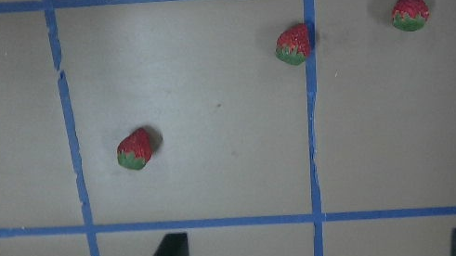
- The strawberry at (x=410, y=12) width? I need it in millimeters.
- 32 mm
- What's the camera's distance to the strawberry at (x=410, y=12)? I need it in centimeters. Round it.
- 37 cm
